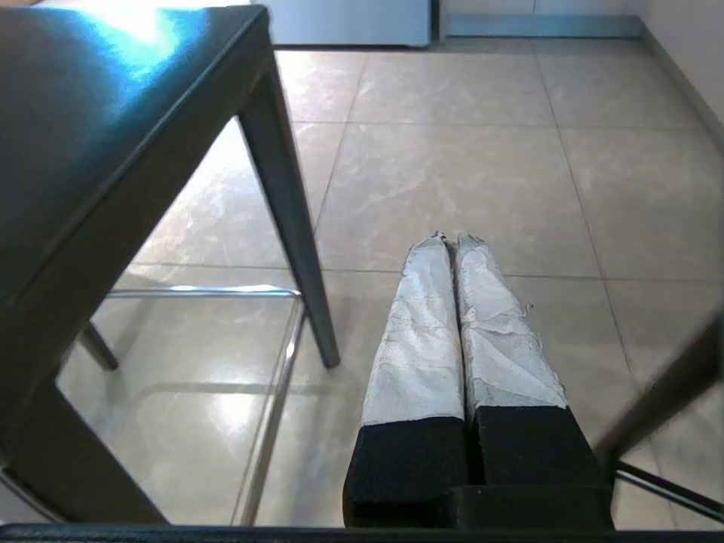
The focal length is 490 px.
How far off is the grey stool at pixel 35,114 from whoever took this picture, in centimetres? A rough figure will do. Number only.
32
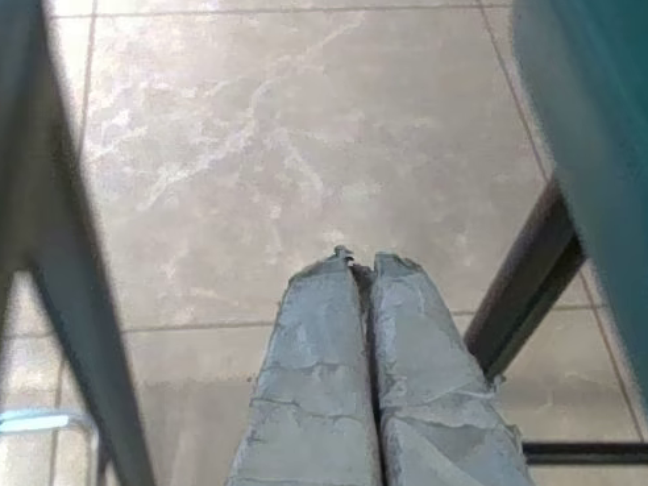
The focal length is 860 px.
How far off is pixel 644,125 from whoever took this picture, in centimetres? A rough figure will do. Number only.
28
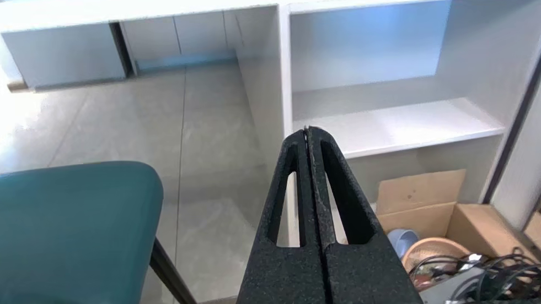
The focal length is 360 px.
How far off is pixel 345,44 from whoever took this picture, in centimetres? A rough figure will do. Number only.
103
